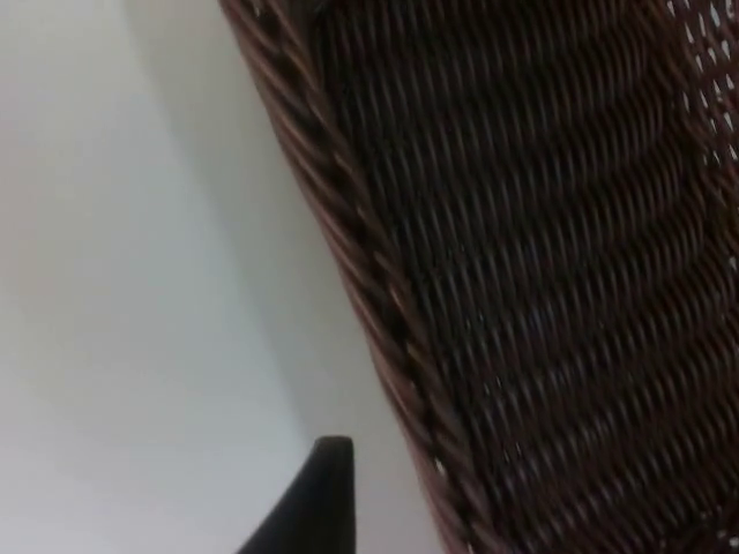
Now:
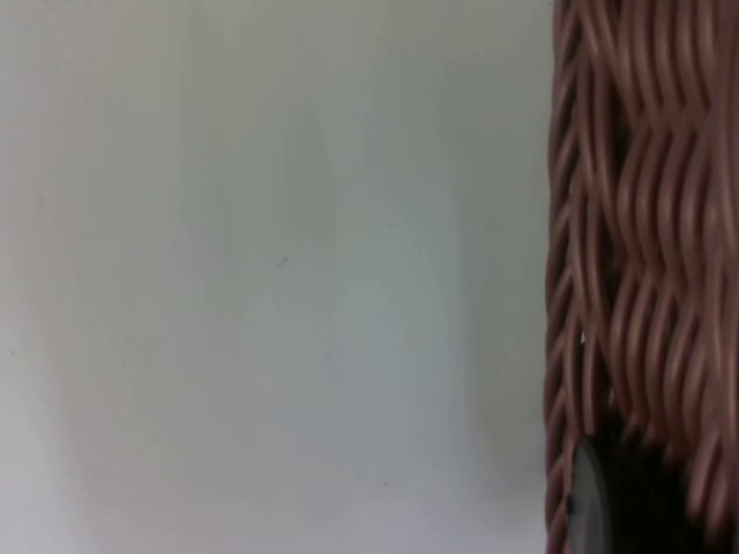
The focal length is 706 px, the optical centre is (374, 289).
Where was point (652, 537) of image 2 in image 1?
on the gripper
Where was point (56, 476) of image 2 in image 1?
out of view
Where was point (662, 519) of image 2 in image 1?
on the gripper
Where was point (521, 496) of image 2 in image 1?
out of view
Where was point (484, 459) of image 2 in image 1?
out of view
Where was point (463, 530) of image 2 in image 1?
out of view
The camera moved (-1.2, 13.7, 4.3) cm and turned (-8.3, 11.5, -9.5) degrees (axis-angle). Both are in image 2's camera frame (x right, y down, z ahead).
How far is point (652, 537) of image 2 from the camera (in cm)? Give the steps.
In image 1: it moves with the camera, so can't triangulate
Depth by eye ≈ 9.5 cm
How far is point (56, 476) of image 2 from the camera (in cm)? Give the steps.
In image 1: out of view, so can't triangulate
Depth by eye ≈ 20.5 cm
